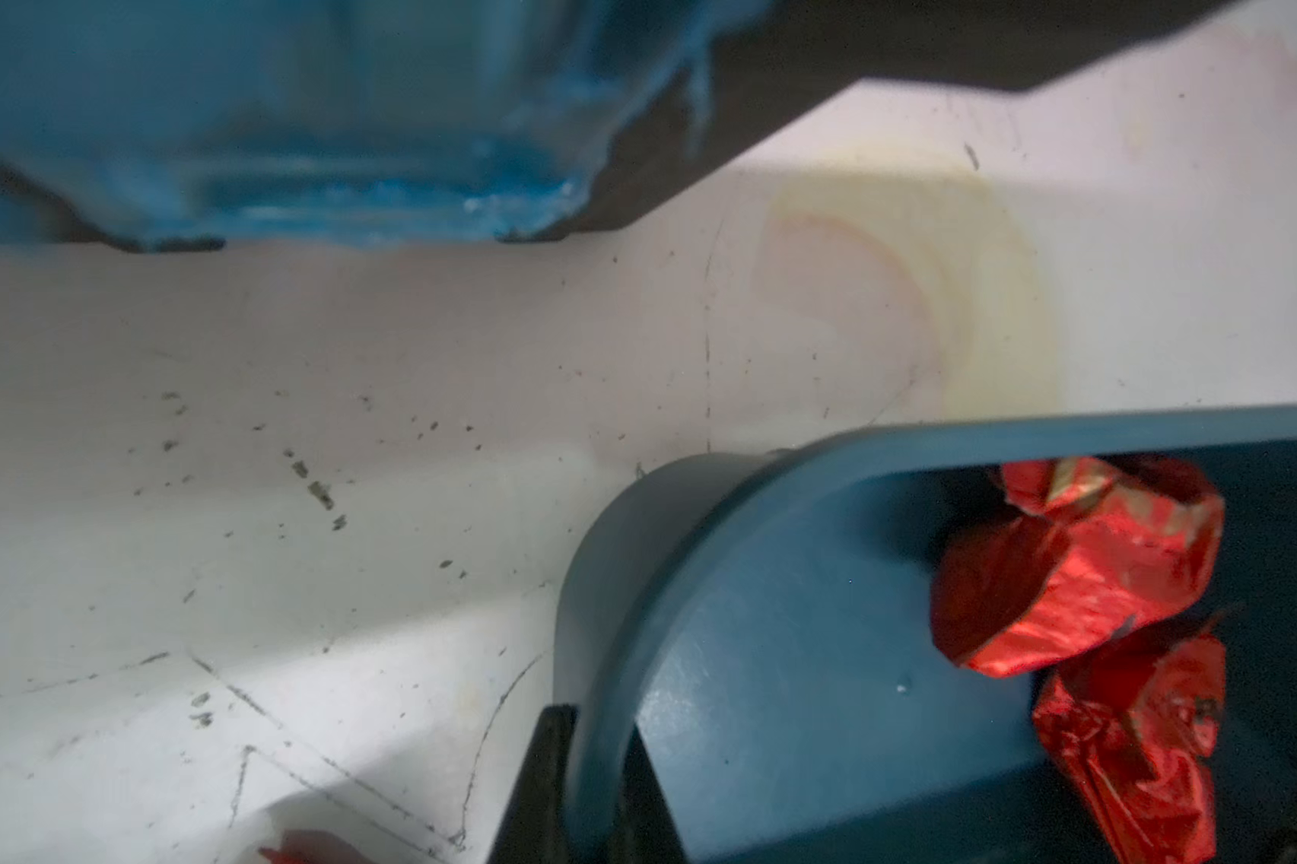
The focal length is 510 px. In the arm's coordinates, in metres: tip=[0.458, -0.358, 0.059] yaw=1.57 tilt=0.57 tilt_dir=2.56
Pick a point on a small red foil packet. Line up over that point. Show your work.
Small red foil packet: at (1052, 578)
Going straight down, the gripper lands at: (534, 654)
Offset right in the picture ≈ 0.109 m
Offset up in the picture ≈ 0.020 m
Picture right, in the arm's axes = (cos(yaw), sin(yaw)) = (cos(1.57), sin(1.57)) = (0.001, 1.000)
Picture up, in the arm's axes = (-sin(yaw), cos(yaw)) = (-1.000, 0.001)
Move = offset right × picture right + offset up × picture up = 0.109 × (0.001, 1.000) + 0.020 × (-1.000, 0.001) = (-0.020, 0.109) m
Target = tip + move = (0.458, -0.358) + (-0.020, 0.109) = (0.438, -0.249) m
Distance to move = √((-0.020)² + 0.109²) = 0.111 m
Already lined up (within 0.02 m)? 0.111 ≥ 0.02, so no
